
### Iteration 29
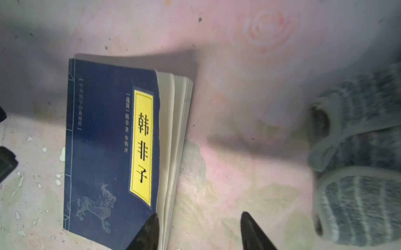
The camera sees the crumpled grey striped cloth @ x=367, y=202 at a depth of 0.121 m.
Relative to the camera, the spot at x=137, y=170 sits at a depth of 0.142 m.

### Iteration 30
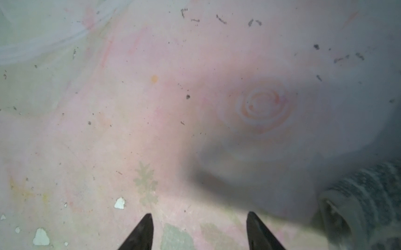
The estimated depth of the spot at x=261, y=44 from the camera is 0.119 m.
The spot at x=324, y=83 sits 0.112 m from the camera.
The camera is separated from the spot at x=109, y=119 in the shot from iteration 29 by 0.149 m.

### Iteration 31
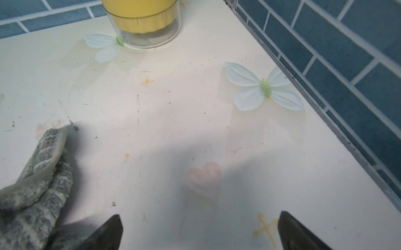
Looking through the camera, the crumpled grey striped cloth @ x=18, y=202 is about 0.114 m away.
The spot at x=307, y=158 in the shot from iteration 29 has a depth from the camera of 0.139 m.
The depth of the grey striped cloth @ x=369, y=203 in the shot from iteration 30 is 0.094 m.
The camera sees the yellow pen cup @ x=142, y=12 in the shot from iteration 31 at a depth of 0.201 m.
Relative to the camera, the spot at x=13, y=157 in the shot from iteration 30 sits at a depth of 0.155 m.
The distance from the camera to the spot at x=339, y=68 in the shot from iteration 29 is 0.129 m.
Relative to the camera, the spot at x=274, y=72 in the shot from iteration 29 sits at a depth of 0.136 m.
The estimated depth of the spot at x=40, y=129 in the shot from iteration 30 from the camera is 0.150 m.
